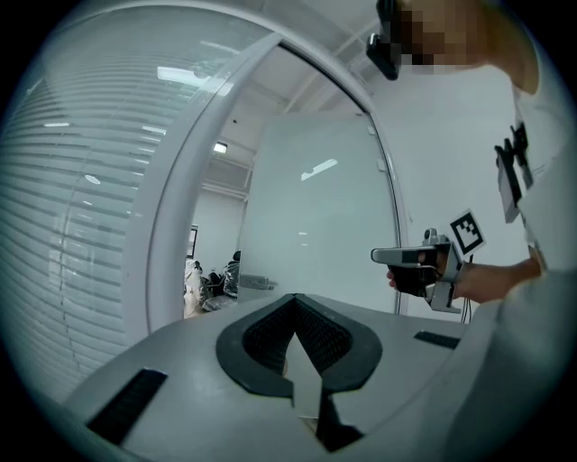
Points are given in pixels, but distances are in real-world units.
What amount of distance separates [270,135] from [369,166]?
2.457 feet

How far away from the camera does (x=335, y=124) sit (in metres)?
0.836

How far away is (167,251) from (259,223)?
0.672 m

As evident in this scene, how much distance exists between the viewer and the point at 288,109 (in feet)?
6.022

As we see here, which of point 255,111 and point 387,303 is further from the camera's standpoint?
point 255,111

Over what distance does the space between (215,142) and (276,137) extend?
89.1cm

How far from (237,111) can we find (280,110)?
0.787 m

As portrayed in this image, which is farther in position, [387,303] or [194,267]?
[194,267]

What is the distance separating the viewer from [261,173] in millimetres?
868

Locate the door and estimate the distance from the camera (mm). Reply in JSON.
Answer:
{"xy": [315, 226], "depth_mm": 721}

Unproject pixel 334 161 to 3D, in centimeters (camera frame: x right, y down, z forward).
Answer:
(27.6, -42.3, 77.3)

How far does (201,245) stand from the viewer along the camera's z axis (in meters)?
3.285

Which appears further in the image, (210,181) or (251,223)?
(210,181)

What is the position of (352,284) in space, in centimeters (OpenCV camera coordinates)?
(31.1, 27.8, 61.6)

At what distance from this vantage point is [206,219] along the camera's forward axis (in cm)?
344.1

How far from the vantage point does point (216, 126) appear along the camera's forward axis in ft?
0.627

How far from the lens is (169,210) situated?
0.136m

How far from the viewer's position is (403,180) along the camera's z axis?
0.804m
